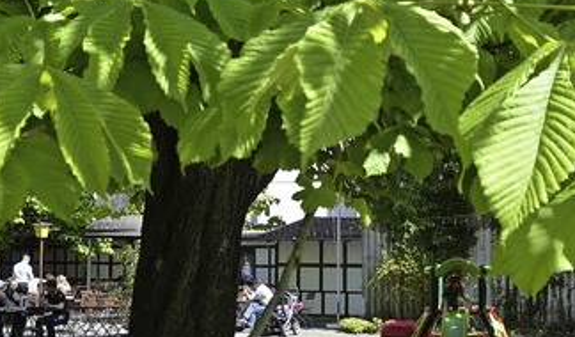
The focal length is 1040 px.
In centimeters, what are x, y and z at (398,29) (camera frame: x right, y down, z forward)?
(17, -22, 161)

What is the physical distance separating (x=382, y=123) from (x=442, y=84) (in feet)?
7.68

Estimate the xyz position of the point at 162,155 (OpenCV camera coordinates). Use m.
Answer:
(-0.98, -0.10, 8.12)

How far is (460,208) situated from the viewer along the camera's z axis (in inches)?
977

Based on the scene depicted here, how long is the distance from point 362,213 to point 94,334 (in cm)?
1709

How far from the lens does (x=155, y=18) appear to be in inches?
85.2

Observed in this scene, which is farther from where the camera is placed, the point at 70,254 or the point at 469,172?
the point at 70,254

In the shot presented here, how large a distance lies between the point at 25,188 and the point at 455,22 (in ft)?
3.45

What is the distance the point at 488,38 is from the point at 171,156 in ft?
18.6

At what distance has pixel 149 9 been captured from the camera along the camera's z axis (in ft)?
7.19

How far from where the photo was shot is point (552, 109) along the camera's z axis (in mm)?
1430

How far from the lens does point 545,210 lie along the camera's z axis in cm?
170

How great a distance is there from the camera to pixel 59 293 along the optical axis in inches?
776

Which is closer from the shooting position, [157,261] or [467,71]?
[467,71]

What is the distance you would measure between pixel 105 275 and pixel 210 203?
29.3 m

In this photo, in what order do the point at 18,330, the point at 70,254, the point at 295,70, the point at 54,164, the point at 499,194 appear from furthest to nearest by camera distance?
the point at 70,254 > the point at 18,330 > the point at 54,164 > the point at 295,70 > the point at 499,194

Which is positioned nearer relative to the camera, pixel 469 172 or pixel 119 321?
pixel 469 172

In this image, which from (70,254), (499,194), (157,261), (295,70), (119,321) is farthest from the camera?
(70,254)

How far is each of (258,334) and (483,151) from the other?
161 centimetres

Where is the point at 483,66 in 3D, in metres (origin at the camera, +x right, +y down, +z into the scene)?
(0.54, -0.28, 2.90)

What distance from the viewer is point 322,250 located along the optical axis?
3090cm

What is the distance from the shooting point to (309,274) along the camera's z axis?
31883 millimetres

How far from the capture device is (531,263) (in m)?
1.64
